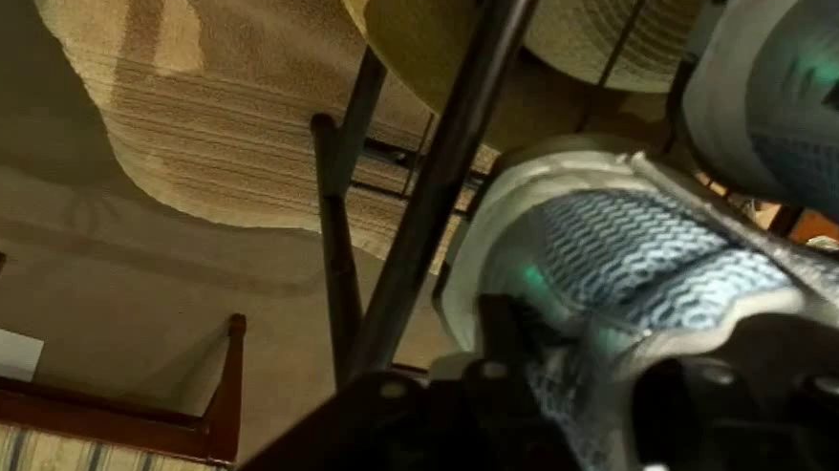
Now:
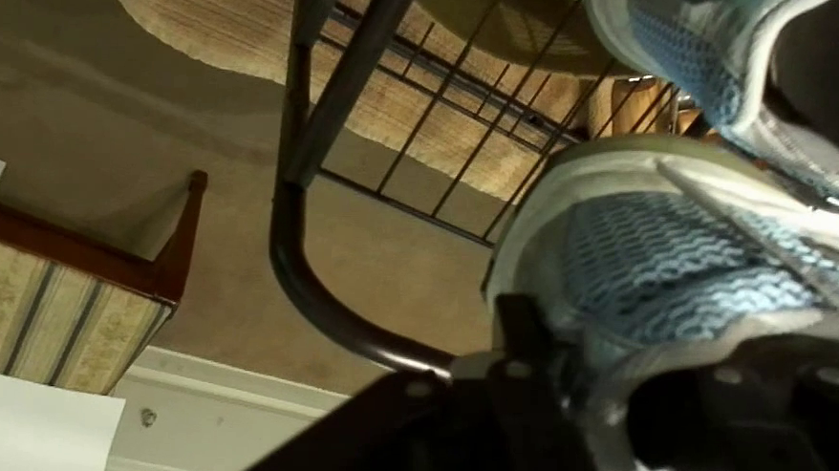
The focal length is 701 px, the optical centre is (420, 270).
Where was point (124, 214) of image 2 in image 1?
[167, 371]
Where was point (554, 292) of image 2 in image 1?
moved
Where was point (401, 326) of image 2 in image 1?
hidden
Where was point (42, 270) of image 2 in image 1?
[89, 453]
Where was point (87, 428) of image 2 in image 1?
out of view
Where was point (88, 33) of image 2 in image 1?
[109, 200]
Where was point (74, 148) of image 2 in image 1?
[109, 314]
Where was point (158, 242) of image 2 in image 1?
[204, 395]
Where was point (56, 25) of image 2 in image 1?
[78, 198]
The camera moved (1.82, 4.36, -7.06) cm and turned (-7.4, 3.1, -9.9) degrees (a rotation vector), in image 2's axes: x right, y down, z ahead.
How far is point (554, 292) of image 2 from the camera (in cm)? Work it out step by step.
Same point in image 1: it moved, so can't triangulate
Estimated depth ≈ 15.5 cm
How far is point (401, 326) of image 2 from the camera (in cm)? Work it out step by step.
Same point in image 1: hidden, so can't triangulate
Estimated depth ≈ 180.6 cm
